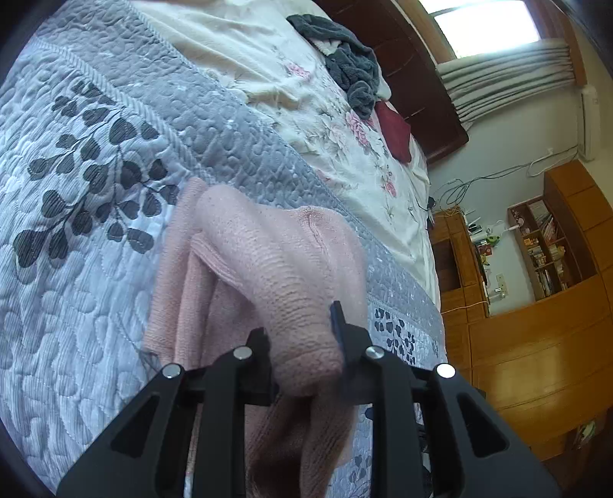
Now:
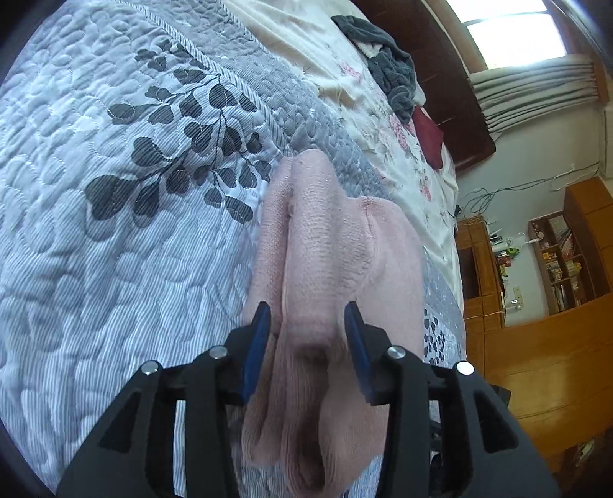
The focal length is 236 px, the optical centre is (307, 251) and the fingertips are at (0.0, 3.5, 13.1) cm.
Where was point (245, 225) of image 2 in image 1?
[145, 254]
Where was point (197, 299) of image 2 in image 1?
[103, 327]
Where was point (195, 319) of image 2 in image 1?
[103, 344]
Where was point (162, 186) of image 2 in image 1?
[68, 230]
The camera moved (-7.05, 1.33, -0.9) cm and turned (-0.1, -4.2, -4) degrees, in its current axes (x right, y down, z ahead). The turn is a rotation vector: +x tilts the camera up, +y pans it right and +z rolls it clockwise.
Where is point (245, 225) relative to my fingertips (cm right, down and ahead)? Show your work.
Same point in image 1: (145, 254)
Lens distortion: too large to triangulate
Depth: about 17.5 cm
Right of the camera: about -4.8 cm
Down from the camera: about -2.1 cm
From the fingertips = (right, down, depth) - fingertips = (-4.8, -2.1, 17.5) - (0.0, 3.5, 13.1) = (-4.8, -5.6, 4.4) cm
Is that point where the fingertips would close? no
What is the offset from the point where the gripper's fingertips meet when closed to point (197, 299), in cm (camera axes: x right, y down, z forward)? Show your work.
Same point in image 1: (103, 327)
Lens distortion: too large to triangulate
Depth: about 13.0 cm
Right of the camera: about -6.7 cm
Down from the camera: about 2.9 cm
From the fingertips = (right, down, depth) - fingertips = (-6.7, 2.9, 13.0) - (0.0, 3.5, 13.1) = (-6.7, -0.6, -0.1) cm
Is that point where the fingertips would close? no
